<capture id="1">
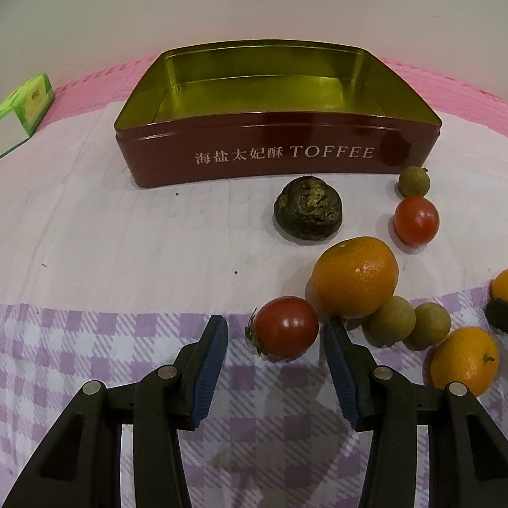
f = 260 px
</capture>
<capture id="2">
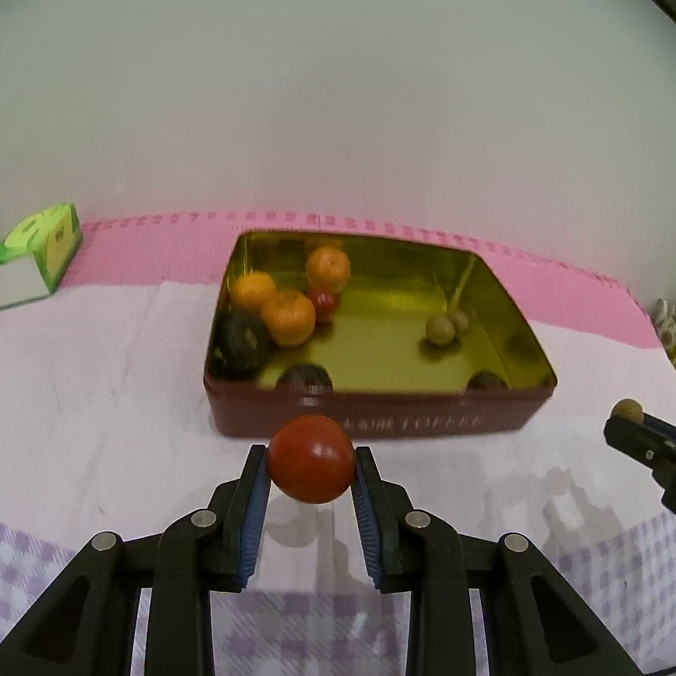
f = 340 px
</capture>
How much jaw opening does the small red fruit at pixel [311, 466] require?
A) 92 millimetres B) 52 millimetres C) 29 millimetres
C
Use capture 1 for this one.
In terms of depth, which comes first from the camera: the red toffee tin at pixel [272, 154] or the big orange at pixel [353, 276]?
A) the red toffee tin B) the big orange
B
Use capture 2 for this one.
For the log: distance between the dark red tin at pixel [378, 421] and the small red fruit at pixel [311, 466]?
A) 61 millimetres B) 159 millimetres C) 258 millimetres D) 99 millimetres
D
